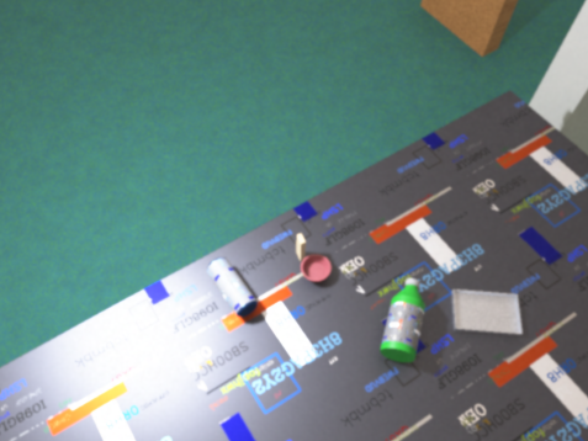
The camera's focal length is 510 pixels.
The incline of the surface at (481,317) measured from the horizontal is 0°.
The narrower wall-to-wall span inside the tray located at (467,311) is 8.7 centimetres.
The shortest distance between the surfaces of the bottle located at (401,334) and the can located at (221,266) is 27.1 centimetres.
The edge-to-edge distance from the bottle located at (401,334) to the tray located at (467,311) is 6.9 centimetres.
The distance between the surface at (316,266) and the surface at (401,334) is 25.2 centimetres.
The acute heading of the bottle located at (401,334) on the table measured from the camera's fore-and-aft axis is 16°.
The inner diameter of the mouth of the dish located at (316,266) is 5.8 centimetres.
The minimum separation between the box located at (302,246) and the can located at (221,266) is 14.1 centimetres.
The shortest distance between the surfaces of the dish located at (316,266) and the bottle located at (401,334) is 14.5 centimetres.
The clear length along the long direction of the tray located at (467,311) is 13.2 centimetres.
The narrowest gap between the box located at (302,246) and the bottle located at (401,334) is 21.5 centimetres.
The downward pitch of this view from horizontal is 57°.
